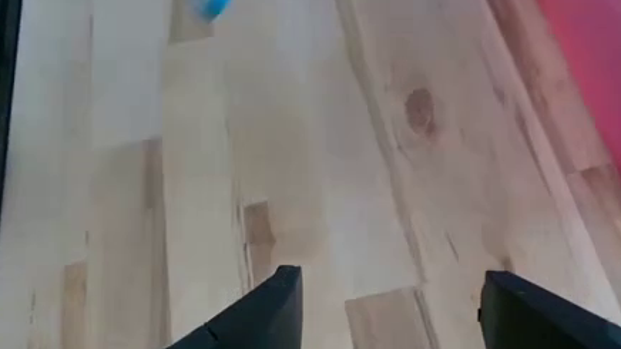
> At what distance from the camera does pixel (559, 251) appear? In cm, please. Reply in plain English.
Its depth is about 22.2cm.
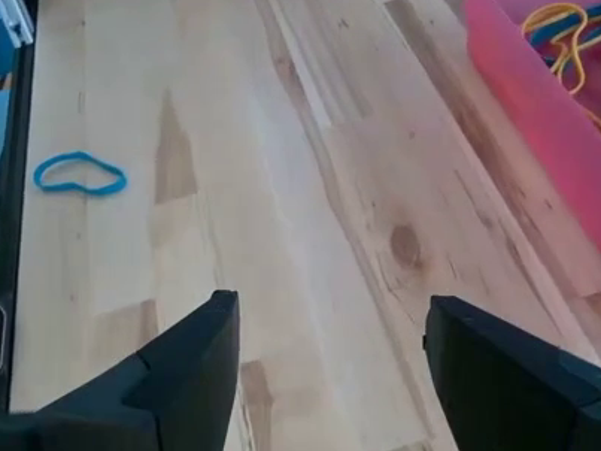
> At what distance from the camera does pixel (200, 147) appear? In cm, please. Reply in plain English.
Its depth is about 35.1cm.
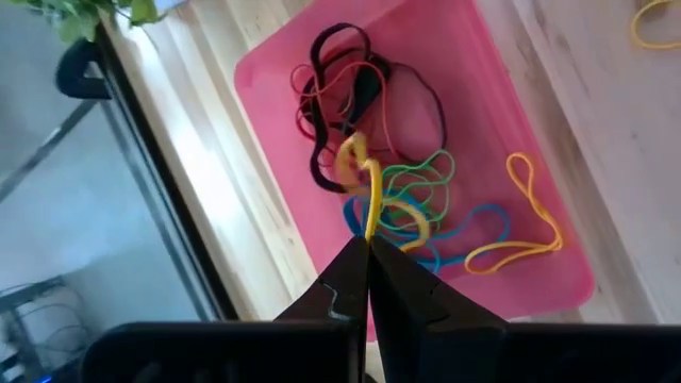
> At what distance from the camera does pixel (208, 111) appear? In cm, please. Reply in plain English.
Its depth is about 39.9cm.
